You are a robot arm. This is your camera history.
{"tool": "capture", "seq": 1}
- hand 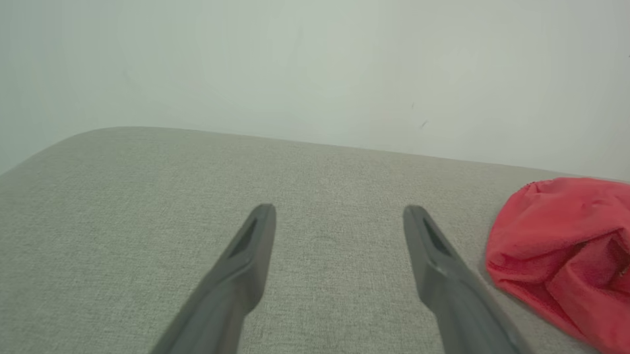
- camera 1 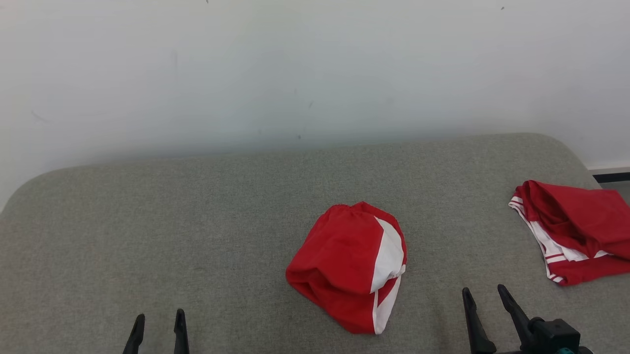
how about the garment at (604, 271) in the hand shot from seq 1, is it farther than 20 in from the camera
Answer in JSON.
{"result": false}
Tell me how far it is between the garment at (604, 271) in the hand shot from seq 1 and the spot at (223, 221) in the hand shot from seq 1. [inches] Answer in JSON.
{"result_in": 11.5}
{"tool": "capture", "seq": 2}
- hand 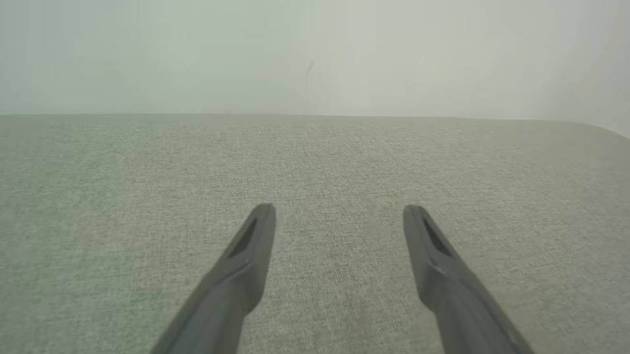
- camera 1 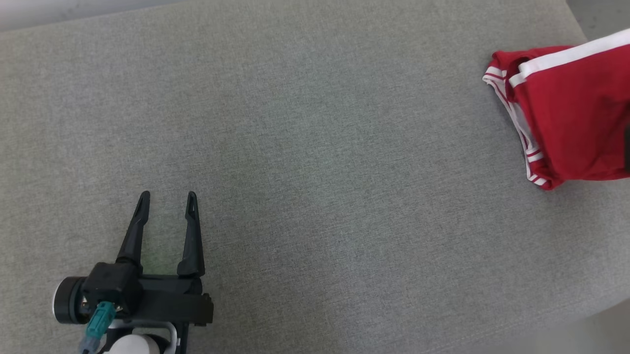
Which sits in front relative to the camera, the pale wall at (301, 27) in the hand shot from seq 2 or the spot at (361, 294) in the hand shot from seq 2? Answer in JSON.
{"result": "spot at (361, 294) in the hand shot from seq 2"}
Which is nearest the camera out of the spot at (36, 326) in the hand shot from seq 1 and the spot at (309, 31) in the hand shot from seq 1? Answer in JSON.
{"result": "spot at (36, 326) in the hand shot from seq 1"}
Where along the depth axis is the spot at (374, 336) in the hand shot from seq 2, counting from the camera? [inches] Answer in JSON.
{"result_in": 5.1}
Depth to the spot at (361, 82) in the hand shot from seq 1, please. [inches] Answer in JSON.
{"result_in": 24.7}
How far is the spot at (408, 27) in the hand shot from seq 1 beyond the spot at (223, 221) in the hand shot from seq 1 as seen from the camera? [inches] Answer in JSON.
{"result_in": 11.4}
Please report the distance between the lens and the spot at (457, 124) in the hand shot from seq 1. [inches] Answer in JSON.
{"result_in": 26.2}
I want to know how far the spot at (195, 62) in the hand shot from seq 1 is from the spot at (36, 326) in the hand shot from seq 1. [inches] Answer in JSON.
{"result_in": 20.4}
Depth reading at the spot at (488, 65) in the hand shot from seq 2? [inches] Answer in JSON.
{"result_in": 22.8}
